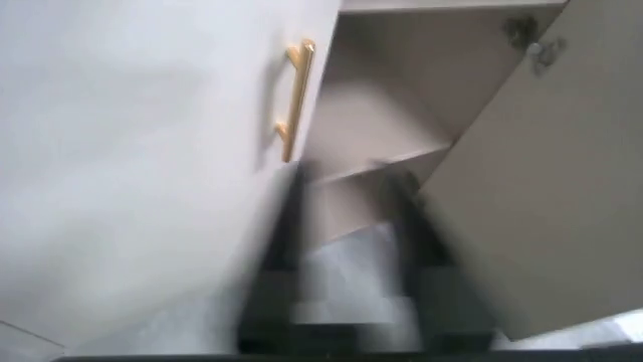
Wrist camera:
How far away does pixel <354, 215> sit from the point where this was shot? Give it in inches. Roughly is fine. about 33 inches
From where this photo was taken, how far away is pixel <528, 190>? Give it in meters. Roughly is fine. about 0.57 meters
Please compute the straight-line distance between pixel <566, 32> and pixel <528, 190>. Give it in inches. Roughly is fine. about 10 inches
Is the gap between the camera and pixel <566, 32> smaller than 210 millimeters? no
